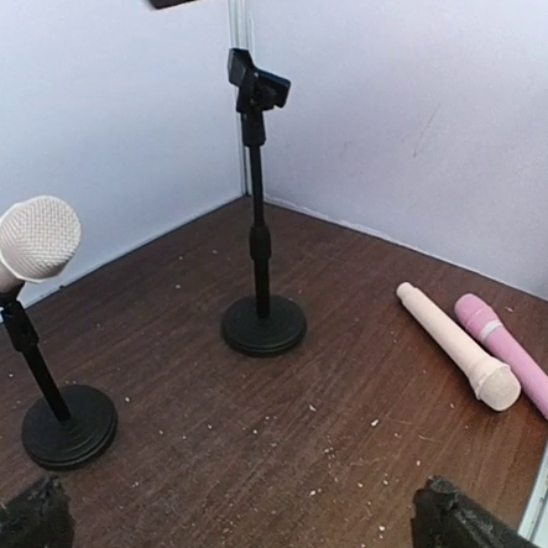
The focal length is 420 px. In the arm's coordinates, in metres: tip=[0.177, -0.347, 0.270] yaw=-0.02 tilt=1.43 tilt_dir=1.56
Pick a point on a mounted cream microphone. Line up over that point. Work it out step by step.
Mounted cream microphone: at (31, 243)
Going straight down, the gripper lands: below the image
Offset right in the image ≈ -0.112 m
Offset up in the image ≈ 0.135 m
Image right, in the arm's axes = (cos(yaw), sin(yaw)) = (cos(-0.02), sin(-0.02)) = (1.000, -0.020)
Image up, in the arm's axes = (-sin(yaw), cos(yaw)) = (0.020, 1.000)
Move = offset right × image right + offset up × image up = -0.112 × (1.000, -0.020) + 0.135 × (0.020, 1.000) = (-0.109, 0.137) m
Goal = tip + move = (0.177, -0.347) + (-0.109, 0.137) = (0.068, -0.210) m
Length of the move = √((-0.109)² + 0.137²) = 0.175 m
Already lined up (within 0.02 m)? 0.175 ≥ 0.02, so no
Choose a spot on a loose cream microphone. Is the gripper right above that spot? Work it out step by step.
Loose cream microphone: at (457, 342)
Going straight down, the gripper lands: below the image
Offset right in the image ≈ 0.243 m
Offset up in the image ≈ 0.294 m
Image right, in the arm's axes = (cos(yaw), sin(yaw)) = (cos(-0.02), sin(-0.02)) = (1.000, -0.020)
Image up, in the arm's axes = (-sin(yaw), cos(yaw)) = (0.020, 1.000)
Move = offset right × image right + offset up × image up = 0.243 × (1.000, -0.020) + 0.294 × (0.020, 1.000) = (0.249, 0.289) m
Goal = tip + move = (0.177, -0.347) + (0.249, 0.289) = (0.426, -0.058) m
Length of the move = √(0.249² + 0.289²) = 0.381 m
Lined up (within 0.02 m)? 0.381 ≥ 0.02, so no
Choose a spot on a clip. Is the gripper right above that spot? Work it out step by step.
Clip: at (259, 84)
Going straight down, the gripper lands: below the image
Offset right in the image ≈ 0.019 m
Offset up in the image ≈ 0.329 m
Image right, in the arm's axes = (cos(yaw), sin(yaw)) = (cos(-0.02), sin(-0.02)) = (1.000, -0.020)
Image up, in the arm's axes = (-sin(yaw), cos(yaw)) = (0.020, 1.000)
Move = offset right × image right + offset up × image up = 0.019 × (1.000, -0.020) + 0.329 × (0.020, 1.000) = (0.026, 0.329) m
Goal = tip + move = (0.177, -0.347) + (0.026, 0.329) = (0.203, -0.018) m
Length of the move = √(0.026² + 0.329²) = 0.330 m
Lined up (within 0.02 m)? 0.330 ≥ 0.02, so no
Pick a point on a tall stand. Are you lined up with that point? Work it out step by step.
Tall stand: at (261, 240)
Going straight down, the gripper lands: below the image
Offset right in the image ≈ 0.016 m
Offset up in the image ≈ 0.359 m
Image right, in the arm's axes = (cos(yaw), sin(yaw)) = (cos(-0.02), sin(-0.02)) = (1.000, -0.020)
Image up, in the arm's axes = (-sin(yaw), cos(yaw)) = (0.020, 1.000)
Move = offset right × image right + offset up × image up = 0.016 × (1.000, -0.020) + 0.359 × (0.020, 1.000) = (0.023, 0.359) m
Goal = tip + move = (0.177, -0.347) + (0.023, 0.359) = (0.200, 0.012) m
Length of the move = √(0.023² + 0.359²) = 0.360 m
Lined up (within 0.02 m)? 0.360 ≥ 0.02, so no
